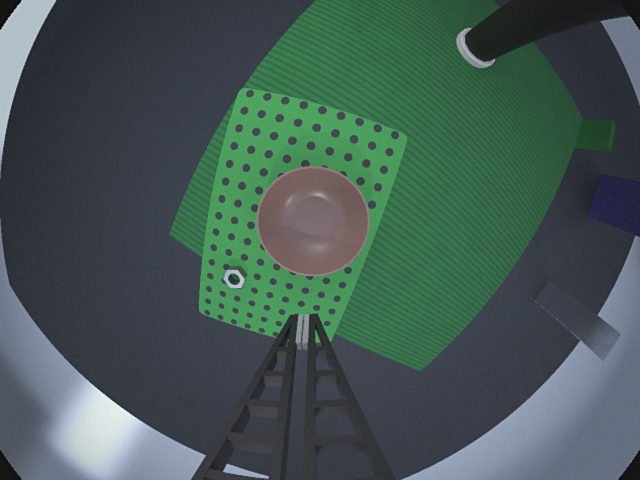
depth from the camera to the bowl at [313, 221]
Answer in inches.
about 16.2 inches
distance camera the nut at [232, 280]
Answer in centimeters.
about 44.3 centimeters
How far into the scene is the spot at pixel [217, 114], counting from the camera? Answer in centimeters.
about 111.5 centimeters
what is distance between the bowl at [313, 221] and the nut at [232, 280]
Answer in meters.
about 0.198 meters
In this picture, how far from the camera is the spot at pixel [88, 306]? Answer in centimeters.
about 156.1 centimeters
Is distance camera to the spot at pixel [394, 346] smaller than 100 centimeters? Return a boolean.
true
